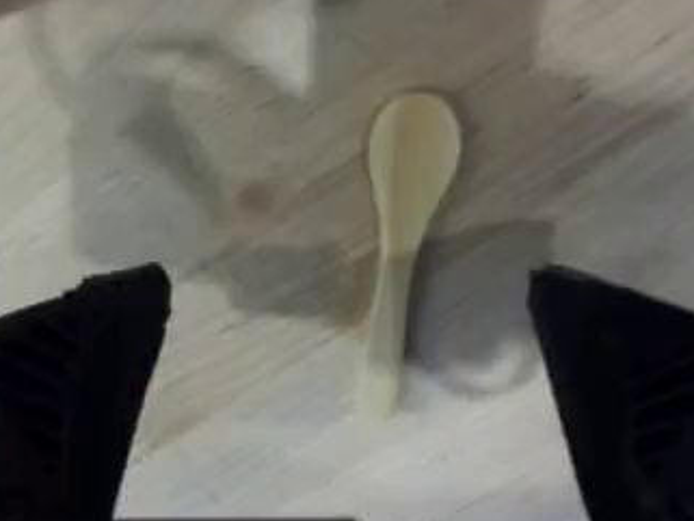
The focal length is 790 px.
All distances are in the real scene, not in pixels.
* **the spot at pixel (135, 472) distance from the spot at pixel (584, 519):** 16 centimetres
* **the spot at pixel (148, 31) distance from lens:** 21 centimetres
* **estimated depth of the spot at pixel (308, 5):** 21 centimetres
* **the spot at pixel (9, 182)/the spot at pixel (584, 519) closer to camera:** the spot at pixel (9, 182)
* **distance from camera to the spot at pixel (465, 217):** 23 centimetres
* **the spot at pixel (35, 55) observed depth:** 22 centimetres
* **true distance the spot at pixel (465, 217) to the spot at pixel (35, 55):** 13 centimetres
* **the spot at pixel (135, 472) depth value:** 28 centimetres
